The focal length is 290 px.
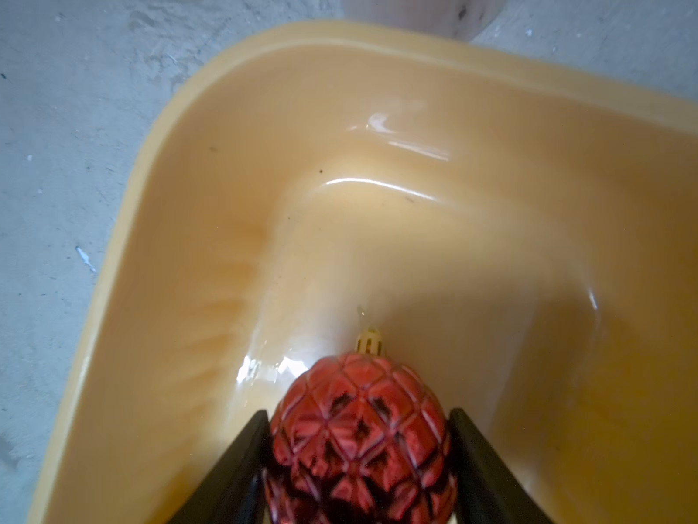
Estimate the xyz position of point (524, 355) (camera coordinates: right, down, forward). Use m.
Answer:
(0.069, 0.034, 0.114)

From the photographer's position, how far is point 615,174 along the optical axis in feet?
0.24

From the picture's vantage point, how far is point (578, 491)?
0.10 metres

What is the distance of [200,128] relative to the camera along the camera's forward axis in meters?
0.08

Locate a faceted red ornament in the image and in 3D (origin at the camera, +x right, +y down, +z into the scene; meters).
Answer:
(360, 435), at (0.003, 0.038, 0.068)

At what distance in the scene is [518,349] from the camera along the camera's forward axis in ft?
0.38

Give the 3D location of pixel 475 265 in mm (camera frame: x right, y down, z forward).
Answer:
(52, 1, 119)

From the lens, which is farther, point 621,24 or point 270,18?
point 270,18

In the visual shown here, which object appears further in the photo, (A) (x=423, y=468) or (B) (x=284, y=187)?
(B) (x=284, y=187)

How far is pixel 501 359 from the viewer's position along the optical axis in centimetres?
11.6

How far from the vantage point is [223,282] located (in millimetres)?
118

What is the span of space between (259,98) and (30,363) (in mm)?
207

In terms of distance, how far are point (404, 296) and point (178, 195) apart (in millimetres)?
89

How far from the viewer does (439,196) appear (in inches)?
4.74

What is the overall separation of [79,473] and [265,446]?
59 millimetres

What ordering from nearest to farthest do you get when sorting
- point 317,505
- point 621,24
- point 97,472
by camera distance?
point 317,505 → point 97,472 → point 621,24

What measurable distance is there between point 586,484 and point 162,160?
0.530ft

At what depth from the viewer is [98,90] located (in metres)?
0.17
